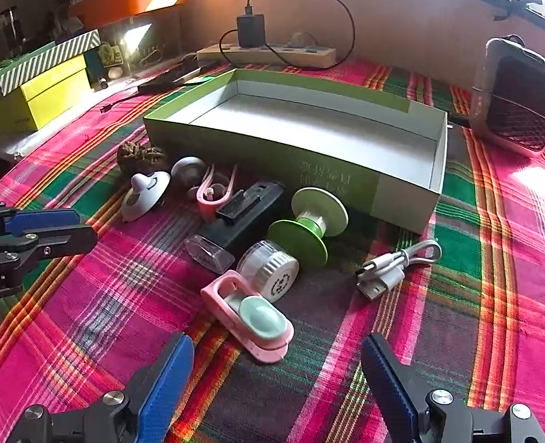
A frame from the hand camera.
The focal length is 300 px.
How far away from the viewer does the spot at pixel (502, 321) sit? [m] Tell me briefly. I'd say 0.126 metres.
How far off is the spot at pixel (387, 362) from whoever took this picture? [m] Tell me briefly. I'd estimate 0.083 metres.
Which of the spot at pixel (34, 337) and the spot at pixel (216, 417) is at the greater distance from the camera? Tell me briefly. The spot at pixel (34, 337) lies farther out.
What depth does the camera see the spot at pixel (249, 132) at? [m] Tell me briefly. Estimated at 0.271 metres.
